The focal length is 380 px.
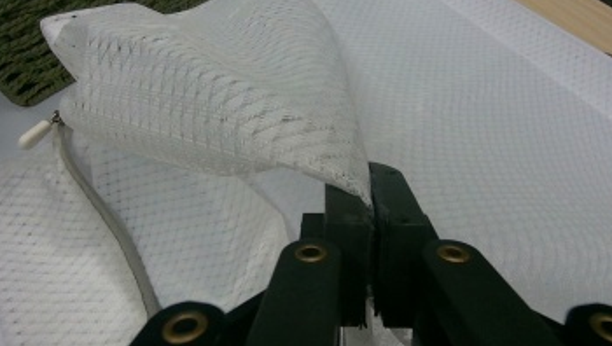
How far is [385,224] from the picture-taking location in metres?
0.079

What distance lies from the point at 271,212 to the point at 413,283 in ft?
0.524

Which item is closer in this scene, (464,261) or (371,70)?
(464,261)

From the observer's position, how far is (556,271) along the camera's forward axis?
0.699ft

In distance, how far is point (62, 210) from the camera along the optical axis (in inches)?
9.90

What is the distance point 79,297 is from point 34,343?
30 mm

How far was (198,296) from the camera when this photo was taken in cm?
22.0

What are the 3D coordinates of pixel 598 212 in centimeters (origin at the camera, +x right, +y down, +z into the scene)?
(19.3, 2.6, 23.8)

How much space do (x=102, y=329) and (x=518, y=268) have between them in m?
0.240

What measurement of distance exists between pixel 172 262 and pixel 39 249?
0.271ft

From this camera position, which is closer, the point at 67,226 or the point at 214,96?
the point at 214,96

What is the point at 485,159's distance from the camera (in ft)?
0.851

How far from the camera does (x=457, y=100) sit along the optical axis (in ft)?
0.924

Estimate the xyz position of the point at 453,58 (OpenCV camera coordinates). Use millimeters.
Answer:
(120, -93, 300)

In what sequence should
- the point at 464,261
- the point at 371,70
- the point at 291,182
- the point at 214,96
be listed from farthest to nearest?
the point at 371,70 > the point at 291,182 > the point at 214,96 > the point at 464,261

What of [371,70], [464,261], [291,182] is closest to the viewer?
[464,261]

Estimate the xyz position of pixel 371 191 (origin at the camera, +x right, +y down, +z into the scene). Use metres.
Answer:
(0.017, 0.005, 0.097)

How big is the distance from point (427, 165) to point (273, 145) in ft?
0.559

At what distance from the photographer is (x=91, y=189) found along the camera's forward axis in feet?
0.843

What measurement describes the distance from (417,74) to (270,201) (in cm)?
15.6

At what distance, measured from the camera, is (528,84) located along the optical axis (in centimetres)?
28.7

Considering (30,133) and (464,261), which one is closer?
(464,261)

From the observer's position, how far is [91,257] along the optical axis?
0.777ft
